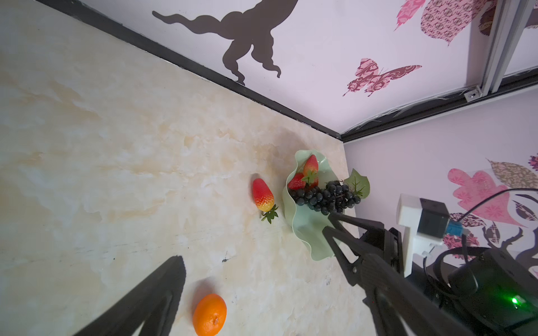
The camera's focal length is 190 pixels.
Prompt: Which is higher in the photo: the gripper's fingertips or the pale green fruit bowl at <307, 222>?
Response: the pale green fruit bowl at <307, 222>

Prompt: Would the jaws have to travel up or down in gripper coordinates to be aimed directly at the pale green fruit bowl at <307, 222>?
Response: down

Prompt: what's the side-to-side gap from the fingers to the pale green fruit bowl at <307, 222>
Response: right 9.2 centimeters

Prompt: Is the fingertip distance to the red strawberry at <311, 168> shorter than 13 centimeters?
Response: no

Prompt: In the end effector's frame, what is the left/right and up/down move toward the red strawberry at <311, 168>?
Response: right 9.0 centimeters, down 11.3 centimeters

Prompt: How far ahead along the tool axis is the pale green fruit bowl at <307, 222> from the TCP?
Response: 29.1 centimeters

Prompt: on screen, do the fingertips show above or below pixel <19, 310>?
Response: above

